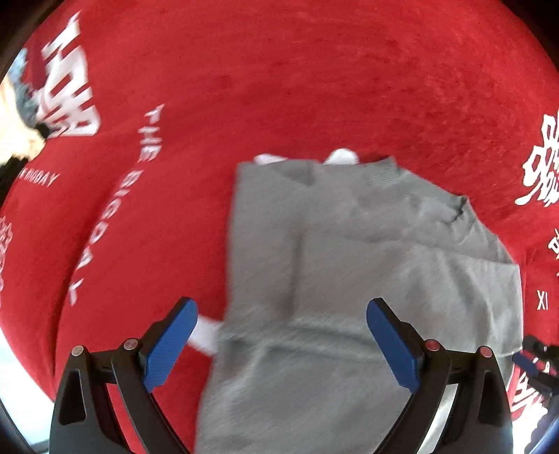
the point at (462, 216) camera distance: 8.0 inches
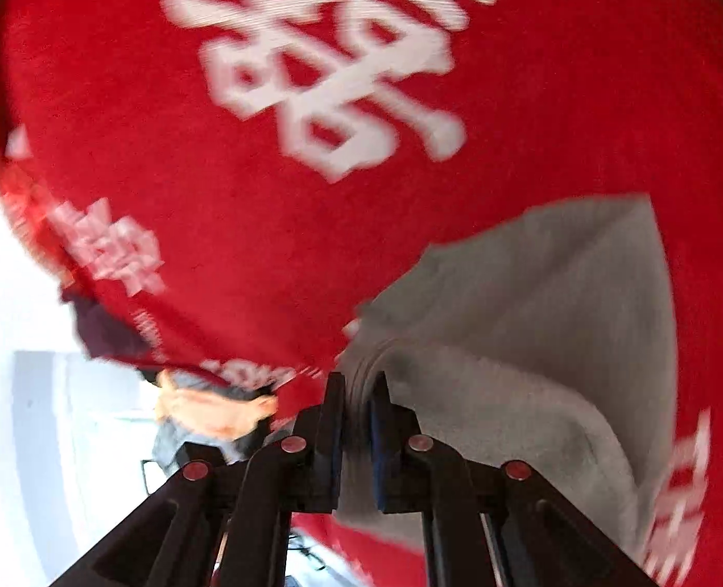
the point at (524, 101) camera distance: 6.8 inches
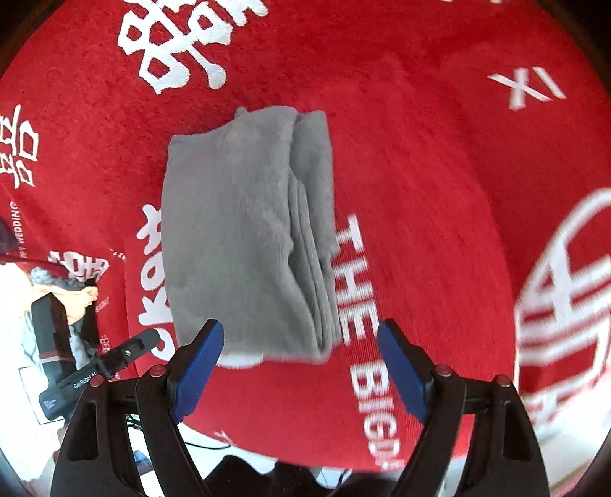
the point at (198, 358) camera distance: 3.3 inches
